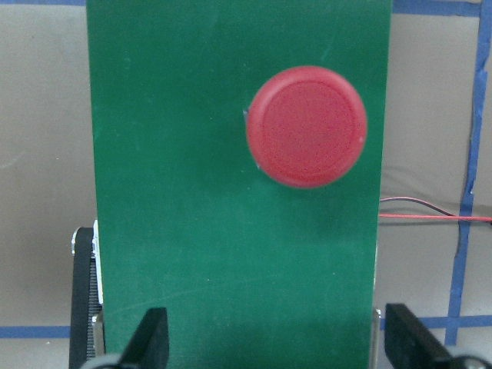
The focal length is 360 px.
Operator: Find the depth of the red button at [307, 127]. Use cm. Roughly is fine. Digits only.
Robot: 16
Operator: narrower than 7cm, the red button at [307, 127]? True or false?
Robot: True.
